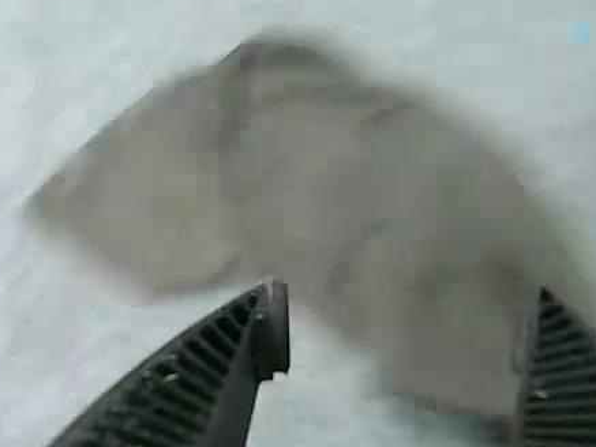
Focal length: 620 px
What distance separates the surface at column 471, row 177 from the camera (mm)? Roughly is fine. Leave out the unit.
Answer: 347
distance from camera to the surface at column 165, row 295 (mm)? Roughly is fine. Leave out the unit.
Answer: 326
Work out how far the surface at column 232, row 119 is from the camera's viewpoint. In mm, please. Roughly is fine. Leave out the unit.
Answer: 357
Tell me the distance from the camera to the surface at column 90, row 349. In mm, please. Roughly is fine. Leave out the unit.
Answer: 317
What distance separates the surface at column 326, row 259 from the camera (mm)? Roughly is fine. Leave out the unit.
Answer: 333
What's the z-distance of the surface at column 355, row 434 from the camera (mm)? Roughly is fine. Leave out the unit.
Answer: 307
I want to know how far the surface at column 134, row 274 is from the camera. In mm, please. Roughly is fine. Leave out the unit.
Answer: 329
